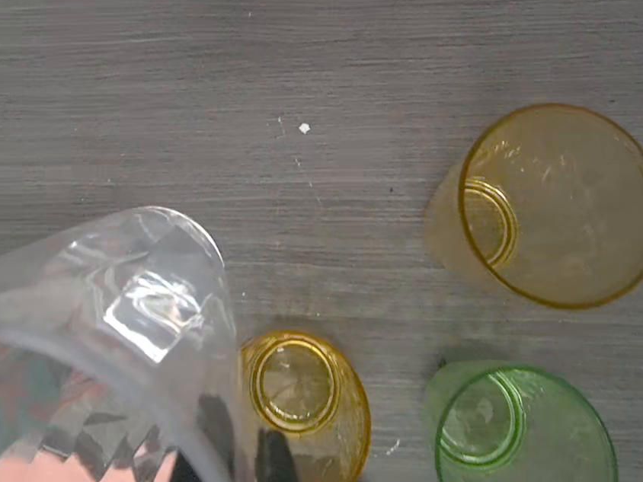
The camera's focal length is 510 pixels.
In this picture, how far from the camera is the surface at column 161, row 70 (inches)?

14.8 inches or so.

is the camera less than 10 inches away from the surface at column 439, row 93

no

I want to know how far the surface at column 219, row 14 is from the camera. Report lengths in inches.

Roughly 14.9 inches from the viewpoint.

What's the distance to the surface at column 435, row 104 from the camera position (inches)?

14.9 inches.

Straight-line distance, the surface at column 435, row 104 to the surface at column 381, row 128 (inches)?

Looks like 1.7 inches.

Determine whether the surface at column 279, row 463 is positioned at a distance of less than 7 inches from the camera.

yes

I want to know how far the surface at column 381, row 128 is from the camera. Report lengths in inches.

It's 14.9 inches away.

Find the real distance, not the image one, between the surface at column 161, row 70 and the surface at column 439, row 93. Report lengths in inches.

I get 8.4 inches.

